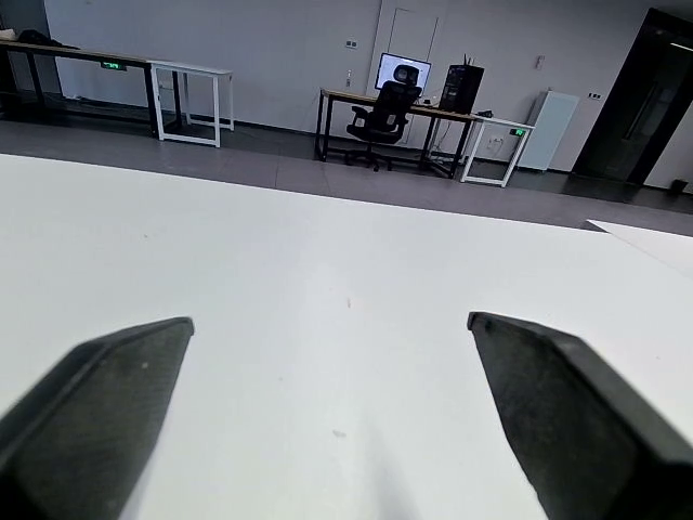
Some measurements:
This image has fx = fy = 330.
The surface at [301, 339] and the surface at [383, 424]: which one is nearer to the camera? Answer in JSON.
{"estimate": "surface at [383, 424]"}
The surface at [401, 328] and the surface at [441, 469]: which one is nearer to the camera? Answer in JSON.
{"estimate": "surface at [441, 469]"}
The surface at [142, 391] and the surface at [339, 233]: which one is nearer to the camera? Answer in JSON.
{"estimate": "surface at [142, 391]"}
